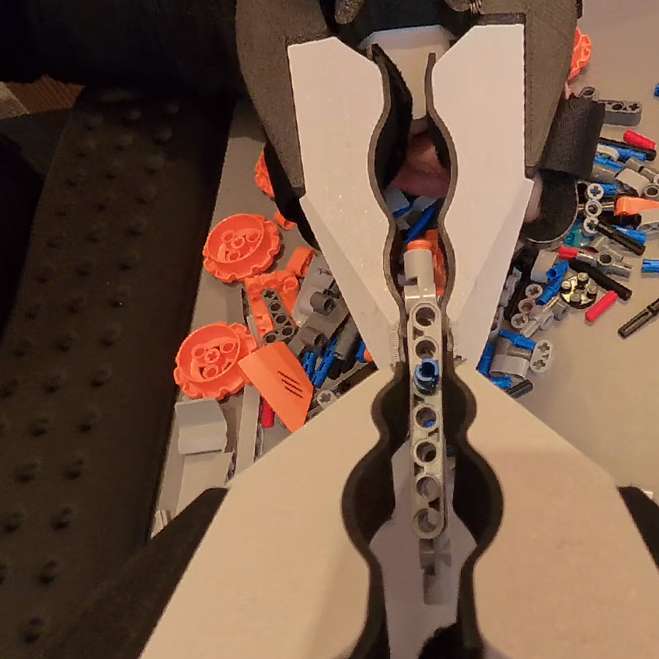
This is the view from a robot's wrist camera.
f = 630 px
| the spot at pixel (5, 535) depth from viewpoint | 27 cm |
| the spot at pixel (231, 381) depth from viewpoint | 29 cm |
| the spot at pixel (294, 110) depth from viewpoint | 18 cm |
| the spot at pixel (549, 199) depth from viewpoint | 19 cm |
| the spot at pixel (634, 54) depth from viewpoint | 33 cm |
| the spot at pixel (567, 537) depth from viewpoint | 8 cm |
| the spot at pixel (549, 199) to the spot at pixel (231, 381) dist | 16 cm |
